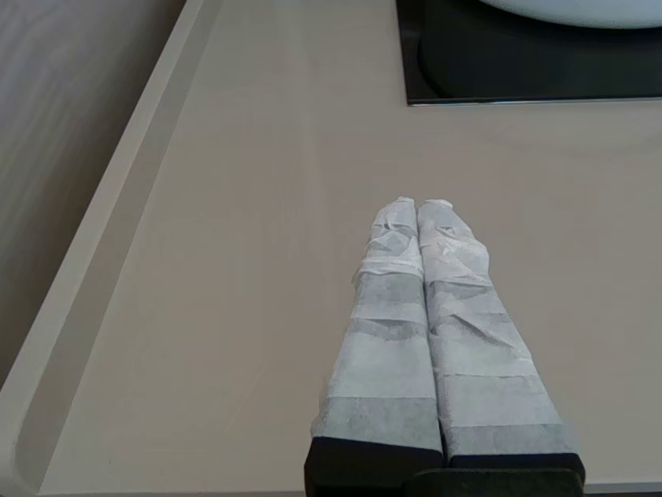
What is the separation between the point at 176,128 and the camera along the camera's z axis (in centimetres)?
39.8

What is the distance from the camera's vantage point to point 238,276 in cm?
30.1

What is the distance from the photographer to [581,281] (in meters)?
0.279

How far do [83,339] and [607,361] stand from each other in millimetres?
270

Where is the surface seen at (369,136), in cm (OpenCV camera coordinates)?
(2.9, -8.2, 37.5)

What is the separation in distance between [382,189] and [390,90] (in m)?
0.118

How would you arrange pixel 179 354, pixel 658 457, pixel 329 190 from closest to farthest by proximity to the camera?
pixel 658 457
pixel 179 354
pixel 329 190

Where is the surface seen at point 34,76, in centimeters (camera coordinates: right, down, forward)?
(-18.5, -10.8, 33.6)

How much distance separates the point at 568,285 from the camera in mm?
278

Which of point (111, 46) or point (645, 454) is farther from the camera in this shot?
point (111, 46)

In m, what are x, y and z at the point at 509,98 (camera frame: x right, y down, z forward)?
(0.141, -0.118, 0.390)

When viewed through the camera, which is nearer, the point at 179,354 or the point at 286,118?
the point at 179,354

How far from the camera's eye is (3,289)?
0.314 metres

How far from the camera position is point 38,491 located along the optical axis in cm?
23.9

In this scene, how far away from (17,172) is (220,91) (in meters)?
0.164

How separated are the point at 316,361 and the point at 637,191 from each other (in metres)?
0.238

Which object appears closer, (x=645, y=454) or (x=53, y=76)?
(x=645, y=454)

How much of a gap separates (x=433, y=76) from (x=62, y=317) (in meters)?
0.320

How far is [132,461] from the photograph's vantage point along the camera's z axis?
0.793 feet

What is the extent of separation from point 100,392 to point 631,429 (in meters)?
0.258

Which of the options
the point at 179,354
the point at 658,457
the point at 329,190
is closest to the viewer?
the point at 658,457

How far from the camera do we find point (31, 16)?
33.4 cm

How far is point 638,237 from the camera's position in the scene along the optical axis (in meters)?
0.295
